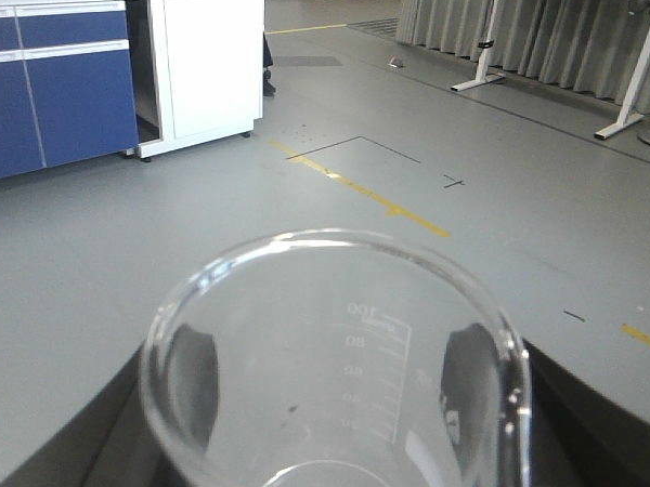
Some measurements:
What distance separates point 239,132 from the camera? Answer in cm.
270 centimeters.
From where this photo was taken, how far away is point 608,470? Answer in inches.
3 inches.
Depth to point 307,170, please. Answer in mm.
2492 millimeters.
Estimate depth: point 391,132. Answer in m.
2.98 meters.
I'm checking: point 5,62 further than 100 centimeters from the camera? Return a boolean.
True
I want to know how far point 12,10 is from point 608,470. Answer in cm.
218 centimeters.
